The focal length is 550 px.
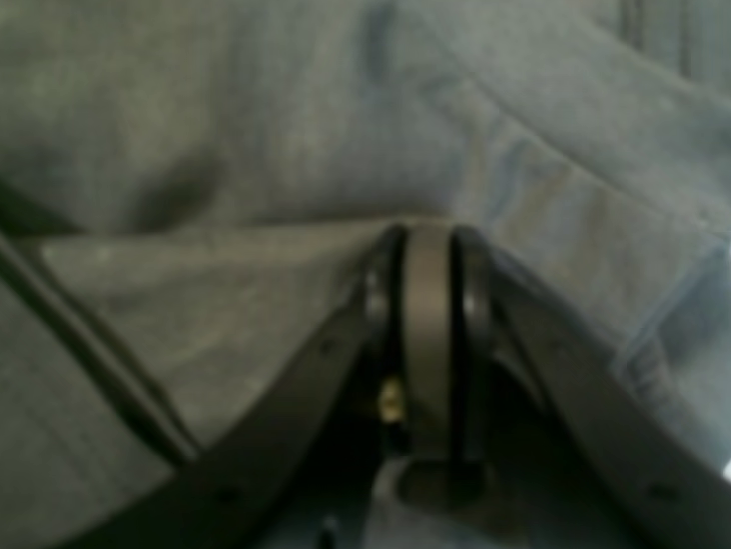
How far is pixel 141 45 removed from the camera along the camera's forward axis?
0.359 ft

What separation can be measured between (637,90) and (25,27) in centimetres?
11.4

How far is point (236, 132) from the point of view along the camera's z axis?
0.11 m

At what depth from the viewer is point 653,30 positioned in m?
0.10

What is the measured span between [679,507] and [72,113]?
0.382 feet

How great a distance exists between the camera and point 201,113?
0.11 meters

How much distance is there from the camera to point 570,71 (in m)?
0.10

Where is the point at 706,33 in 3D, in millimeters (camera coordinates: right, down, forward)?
(65, -46, 99)

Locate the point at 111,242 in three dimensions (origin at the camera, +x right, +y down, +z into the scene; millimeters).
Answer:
(-47, -6, 111)

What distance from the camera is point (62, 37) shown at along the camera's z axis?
111mm

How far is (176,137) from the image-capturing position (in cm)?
11.0

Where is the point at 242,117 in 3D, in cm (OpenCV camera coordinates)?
(-2.3, -2.9, 10.9)

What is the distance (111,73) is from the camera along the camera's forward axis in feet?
0.36

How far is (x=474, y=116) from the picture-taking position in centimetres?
10.2
